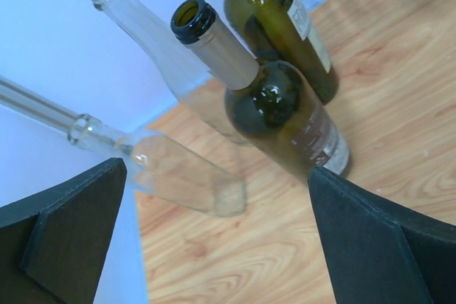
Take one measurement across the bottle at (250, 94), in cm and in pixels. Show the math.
True span ≈ 6.5 cm
Opposite edges: (226, 111), (294, 67)
Span in pixels = √((294 - 226)² + (111 - 67)²) = 81 px
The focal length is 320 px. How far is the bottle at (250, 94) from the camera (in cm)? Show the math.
Depth = focal length × true span / span in pixels = 320 × 6.5 / 81 = 25.7 cm
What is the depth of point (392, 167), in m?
0.363
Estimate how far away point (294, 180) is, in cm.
42.4
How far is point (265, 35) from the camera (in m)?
0.325
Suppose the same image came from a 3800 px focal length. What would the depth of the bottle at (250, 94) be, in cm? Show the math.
Depth = focal length × true span / span in pixels = 3800 × 6.5 / 81 = 304.9 cm
